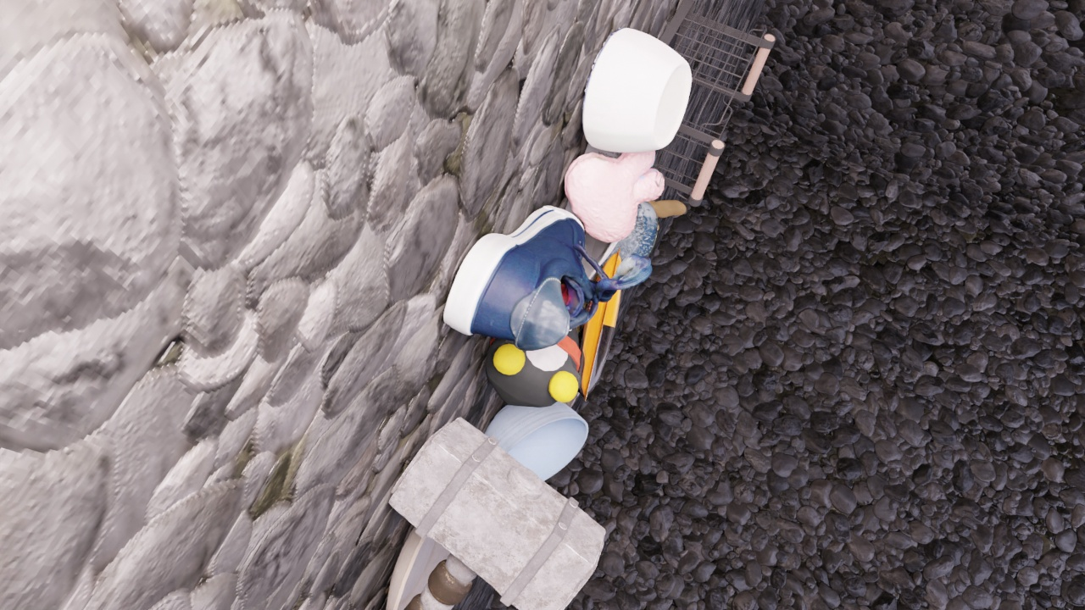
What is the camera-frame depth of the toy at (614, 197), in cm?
80.4
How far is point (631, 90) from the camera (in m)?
0.697
